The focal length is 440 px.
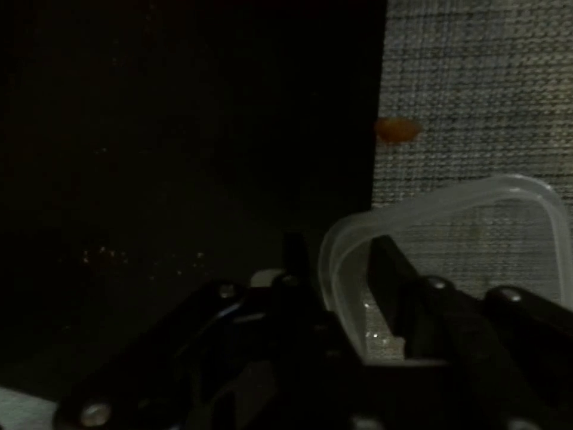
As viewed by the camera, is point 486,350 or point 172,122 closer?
point 486,350

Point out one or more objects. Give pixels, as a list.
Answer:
- clear rectangular plastic container (444,206)

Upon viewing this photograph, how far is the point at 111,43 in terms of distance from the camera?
166mm

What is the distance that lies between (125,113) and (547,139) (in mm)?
168

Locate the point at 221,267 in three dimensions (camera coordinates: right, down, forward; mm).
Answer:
(-31, 25, 205)

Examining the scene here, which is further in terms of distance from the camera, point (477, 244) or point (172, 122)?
point (477, 244)

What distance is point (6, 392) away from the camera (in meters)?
0.238

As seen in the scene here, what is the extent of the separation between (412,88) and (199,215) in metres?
0.102

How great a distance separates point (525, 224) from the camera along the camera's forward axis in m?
0.195

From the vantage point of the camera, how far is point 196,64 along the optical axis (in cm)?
16.9

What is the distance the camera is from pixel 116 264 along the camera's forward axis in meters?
0.205

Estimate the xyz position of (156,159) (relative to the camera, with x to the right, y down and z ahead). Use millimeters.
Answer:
(-56, -24, 185)

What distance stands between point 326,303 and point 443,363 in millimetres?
115

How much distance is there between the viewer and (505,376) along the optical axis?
8.5cm

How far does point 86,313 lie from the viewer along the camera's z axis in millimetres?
217

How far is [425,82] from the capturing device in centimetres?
17.1

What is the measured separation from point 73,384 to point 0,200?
0.362 feet

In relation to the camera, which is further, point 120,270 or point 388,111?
point 120,270
